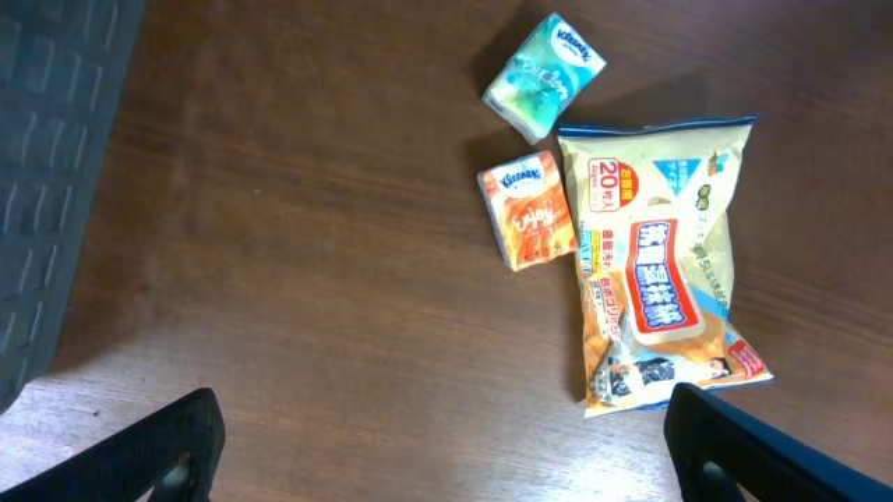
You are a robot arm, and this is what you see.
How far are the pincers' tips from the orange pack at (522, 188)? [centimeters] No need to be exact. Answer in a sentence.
Measured from the fingertips, the orange pack at (522, 188) is 23 cm away.

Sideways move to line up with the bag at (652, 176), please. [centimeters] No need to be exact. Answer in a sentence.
Compared with the fingertips, the bag at (652, 176) sits off to the side by 14 cm to the right.

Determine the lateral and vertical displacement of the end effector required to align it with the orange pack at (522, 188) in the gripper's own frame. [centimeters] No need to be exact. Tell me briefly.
It's 5 cm to the right and 3 cm down.

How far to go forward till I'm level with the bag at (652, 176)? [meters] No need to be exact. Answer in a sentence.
In the gripper's forward direction, the gap from the tips to the bag at (652, 176) measures 0.24 m.

